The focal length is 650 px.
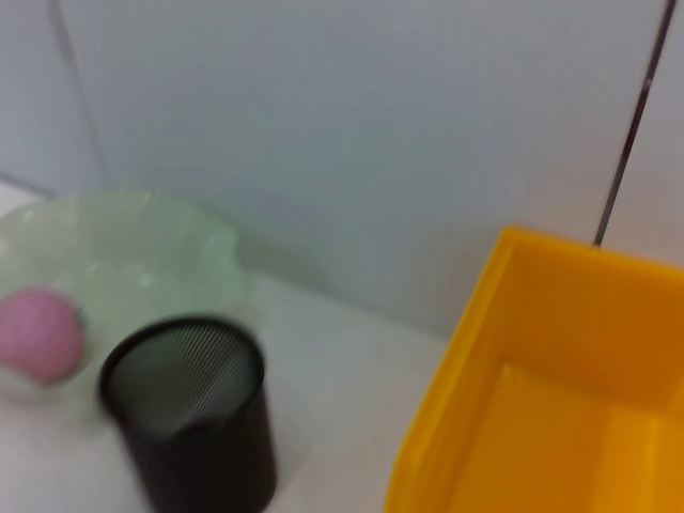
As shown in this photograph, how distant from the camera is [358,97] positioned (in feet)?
1.28

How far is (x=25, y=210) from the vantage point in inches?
20.19

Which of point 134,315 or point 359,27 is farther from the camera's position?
point 134,315

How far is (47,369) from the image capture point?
42.3cm

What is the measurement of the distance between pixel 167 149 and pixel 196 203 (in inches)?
1.99

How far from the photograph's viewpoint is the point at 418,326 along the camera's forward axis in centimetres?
49.7

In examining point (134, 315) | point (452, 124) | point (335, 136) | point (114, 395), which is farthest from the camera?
point (134, 315)

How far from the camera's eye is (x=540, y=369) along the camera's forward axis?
44.9 cm

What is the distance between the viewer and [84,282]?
0.53m

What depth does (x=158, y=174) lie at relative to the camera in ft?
1.74

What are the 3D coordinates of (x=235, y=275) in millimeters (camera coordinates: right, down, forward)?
(-83, 13, 474)

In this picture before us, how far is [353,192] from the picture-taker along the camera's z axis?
442mm

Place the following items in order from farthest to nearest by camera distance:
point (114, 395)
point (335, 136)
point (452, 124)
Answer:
point (335, 136)
point (452, 124)
point (114, 395)

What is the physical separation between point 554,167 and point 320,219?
0.584 ft

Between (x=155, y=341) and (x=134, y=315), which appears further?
(x=134, y=315)

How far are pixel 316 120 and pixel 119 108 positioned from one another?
0.18m

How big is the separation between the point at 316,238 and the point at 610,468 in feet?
0.82

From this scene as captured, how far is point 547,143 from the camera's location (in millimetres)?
353

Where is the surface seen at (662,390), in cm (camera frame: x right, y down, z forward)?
(19.8, 8.4, 41.4)

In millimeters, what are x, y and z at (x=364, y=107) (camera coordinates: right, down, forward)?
(9, -92, 393)

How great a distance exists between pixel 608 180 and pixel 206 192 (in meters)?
0.30

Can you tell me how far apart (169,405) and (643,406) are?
1.003 feet
